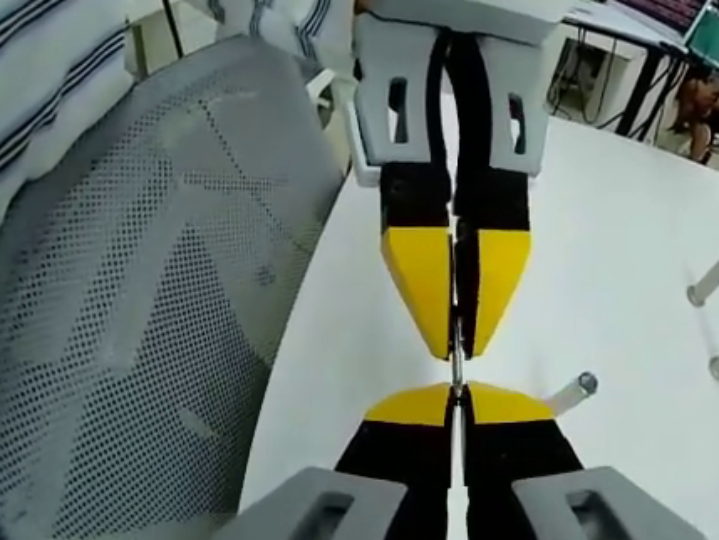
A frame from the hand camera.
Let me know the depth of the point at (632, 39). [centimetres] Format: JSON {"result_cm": 34.3}
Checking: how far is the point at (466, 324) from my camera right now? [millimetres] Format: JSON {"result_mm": 119}
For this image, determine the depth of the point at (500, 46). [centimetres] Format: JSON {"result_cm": 11.3}
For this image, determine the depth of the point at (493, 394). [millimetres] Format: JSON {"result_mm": 99}
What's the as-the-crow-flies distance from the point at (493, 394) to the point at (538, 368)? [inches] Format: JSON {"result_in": 5.9}
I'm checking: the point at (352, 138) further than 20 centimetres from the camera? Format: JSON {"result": false}
